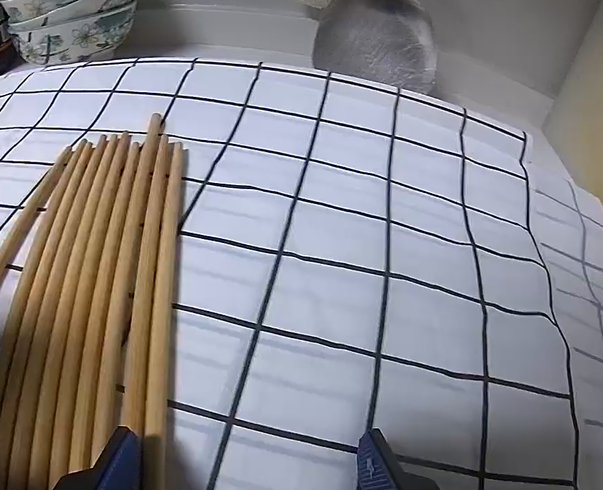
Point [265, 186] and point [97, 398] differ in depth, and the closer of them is point [97, 398].
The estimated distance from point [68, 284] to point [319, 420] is 0.11 m.
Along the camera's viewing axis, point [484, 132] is 0.26 m out.
